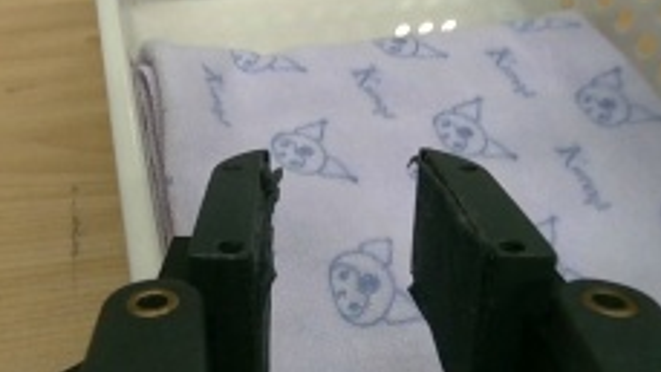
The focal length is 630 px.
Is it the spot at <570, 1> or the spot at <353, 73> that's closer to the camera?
the spot at <353, 73>

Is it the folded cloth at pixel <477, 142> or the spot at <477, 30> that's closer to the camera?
the folded cloth at pixel <477, 142>

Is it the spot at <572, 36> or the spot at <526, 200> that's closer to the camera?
the spot at <526, 200>

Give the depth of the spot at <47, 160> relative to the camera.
0.227 m

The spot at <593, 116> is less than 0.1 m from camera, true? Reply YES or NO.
NO

